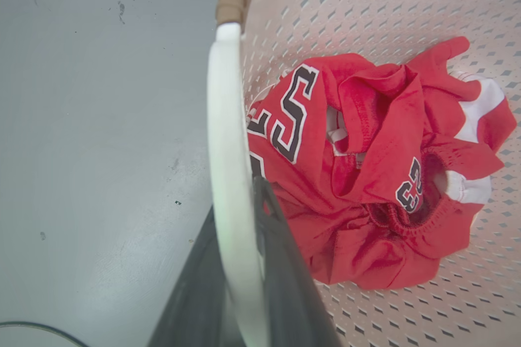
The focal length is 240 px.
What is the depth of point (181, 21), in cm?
24.4
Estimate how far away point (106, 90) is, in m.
0.236
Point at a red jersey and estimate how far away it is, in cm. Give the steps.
Location: (356, 172)
Edge pixels: (372, 63), (404, 287)
Span in the image = sqrt((404 - 372)**2 + (287 - 63)**2) = 226 px
Physical span ~ 18.8 cm
Distance = focal length * physical span / span in the image = 240 * 18.8 / 226 = 20.0 cm
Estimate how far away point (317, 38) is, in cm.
18.1
